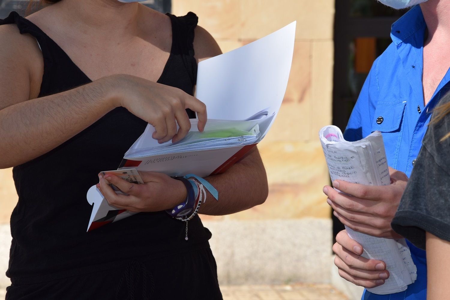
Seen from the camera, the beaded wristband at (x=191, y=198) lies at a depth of 1.28 meters.
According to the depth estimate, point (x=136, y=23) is 1.45 meters from the camera.
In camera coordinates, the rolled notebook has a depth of 1.13 meters.
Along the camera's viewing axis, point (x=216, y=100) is 1.36 meters out.
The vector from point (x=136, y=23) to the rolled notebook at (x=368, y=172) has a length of 0.58 meters.
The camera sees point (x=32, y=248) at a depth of 1.30 meters.
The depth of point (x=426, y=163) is 0.96 meters.
